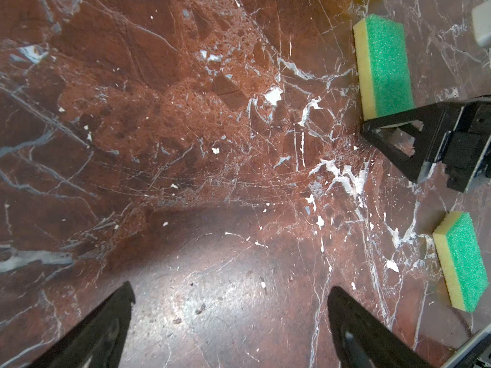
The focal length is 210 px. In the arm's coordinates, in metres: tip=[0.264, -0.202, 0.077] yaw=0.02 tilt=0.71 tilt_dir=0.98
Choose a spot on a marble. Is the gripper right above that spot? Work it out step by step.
Marble: pixel (127, 156)
Where the gripper would land: (189, 261)
Gap right in the image ~ -0.044 m
Gap up in the image ~ 0.070 m
Image right, in the arm's axes = (cos(yaw), sin(yaw)) = (cos(0.02), sin(0.02)) = (1.000, 0.020)
Image up, in the arm's axes = (-sin(yaw), cos(yaw)) = (-0.020, 1.000)
Move = gap right * image right + gap up * image up = -0.044 * (1.000, 0.020) + 0.070 * (-0.020, 1.000) = (-0.045, 0.069) m
Target = tip + move = (0.264, -0.202) + (-0.045, 0.069) = (0.219, -0.133) m
Length of the move = sqrt((-0.045)**2 + 0.069**2) = 0.082 m
Lined up (within 0.02 m)? 0.082 >= 0.02, so no
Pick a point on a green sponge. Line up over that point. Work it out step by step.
Green sponge: pixel (464, 272)
Where the gripper would land: (189, 261)
Gap right in the image ~ 0.387 m
Gap up in the image ~ -0.055 m
Image right, in the arm's axes = (cos(yaw), sin(yaw)) = (cos(0.02), sin(0.02)) = (1.000, 0.020)
Image up, in the arm's axes = (-sin(yaw), cos(yaw)) = (-0.020, 1.000)
Move = gap right * image right + gap up * image up = 0.387 * (1.000, 0.020) + (-0.055) * (-0.020, 1.000) = (0.388, -0.047) m
Target = tip + move = (0.264, -0.202) + (0.388, -0.047) = (0.652, -0.249) m
Length of the move = sqrt(0.388**2 + (-0.047)**2) = 0.391 m
Lined up already (within 0.02 m)? 0.391 >= 0.02, so no
